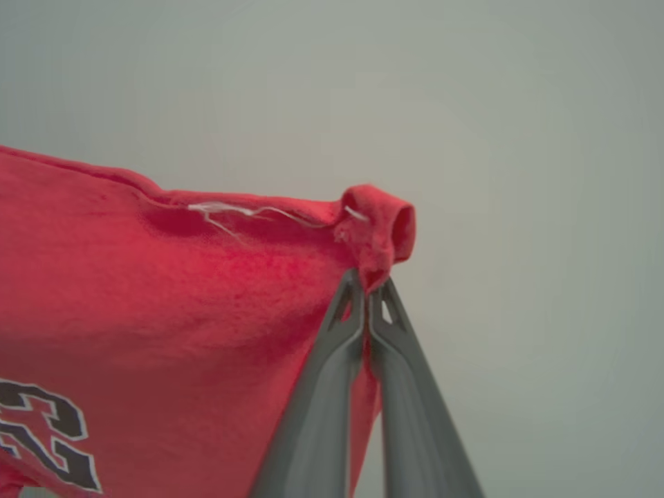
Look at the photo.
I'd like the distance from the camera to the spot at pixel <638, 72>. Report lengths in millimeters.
Around 288 millimeters.
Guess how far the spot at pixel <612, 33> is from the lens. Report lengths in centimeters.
Around 28.9 centimeters.
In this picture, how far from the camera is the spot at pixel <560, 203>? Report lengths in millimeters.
Around 335 millimeters.
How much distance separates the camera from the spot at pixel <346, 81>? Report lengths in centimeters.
Around 36.8 centimeters.
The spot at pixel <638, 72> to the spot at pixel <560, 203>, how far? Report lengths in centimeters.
Around 13.7 centimeters.
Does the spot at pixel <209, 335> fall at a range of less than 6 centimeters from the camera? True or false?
False.
